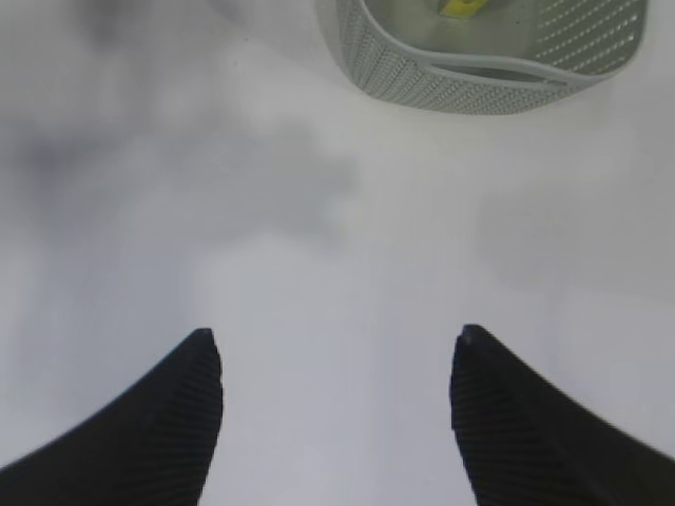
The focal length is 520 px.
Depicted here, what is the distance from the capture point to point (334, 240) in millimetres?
308

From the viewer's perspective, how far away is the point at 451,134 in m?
0.33

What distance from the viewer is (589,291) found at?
1.088 feet

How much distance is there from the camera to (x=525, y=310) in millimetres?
323

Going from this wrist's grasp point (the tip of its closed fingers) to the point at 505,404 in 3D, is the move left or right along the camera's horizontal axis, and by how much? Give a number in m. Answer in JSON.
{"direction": "right", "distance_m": 0.029}

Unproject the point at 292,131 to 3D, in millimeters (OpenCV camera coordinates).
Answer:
(-28, -62, 312)

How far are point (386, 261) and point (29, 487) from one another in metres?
0.26

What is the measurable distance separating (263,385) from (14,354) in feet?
0.42

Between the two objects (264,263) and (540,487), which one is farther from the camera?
(264,263)

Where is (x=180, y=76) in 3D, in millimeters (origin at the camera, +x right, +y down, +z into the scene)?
(-93, -92, 305)

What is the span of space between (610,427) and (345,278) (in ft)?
0.76

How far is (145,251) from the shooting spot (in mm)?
289

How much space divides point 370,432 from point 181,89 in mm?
227

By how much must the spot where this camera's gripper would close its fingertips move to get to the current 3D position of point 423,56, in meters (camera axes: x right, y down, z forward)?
(0.038, -0.104, 0.110)

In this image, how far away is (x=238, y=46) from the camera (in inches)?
12.31

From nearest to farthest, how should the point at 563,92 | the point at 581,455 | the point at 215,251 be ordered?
the point at 581,455
the point at 563,92
the point at 215,251

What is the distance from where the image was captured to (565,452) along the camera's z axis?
0.07 m

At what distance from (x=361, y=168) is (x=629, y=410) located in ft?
0.74

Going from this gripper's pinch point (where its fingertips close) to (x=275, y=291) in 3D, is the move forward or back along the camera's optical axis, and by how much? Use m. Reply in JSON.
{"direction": "forward", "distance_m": 0.177}

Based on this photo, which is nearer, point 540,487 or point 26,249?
point 540,487

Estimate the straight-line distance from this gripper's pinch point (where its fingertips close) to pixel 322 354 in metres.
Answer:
0.18

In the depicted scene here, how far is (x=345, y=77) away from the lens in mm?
321

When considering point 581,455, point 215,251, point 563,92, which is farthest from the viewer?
point 215,251

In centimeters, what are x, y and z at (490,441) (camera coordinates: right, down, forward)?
(2.8, 3.8, 9.6)

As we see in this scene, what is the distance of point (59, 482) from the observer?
0.208 feet

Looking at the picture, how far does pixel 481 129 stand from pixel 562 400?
10.66 inches
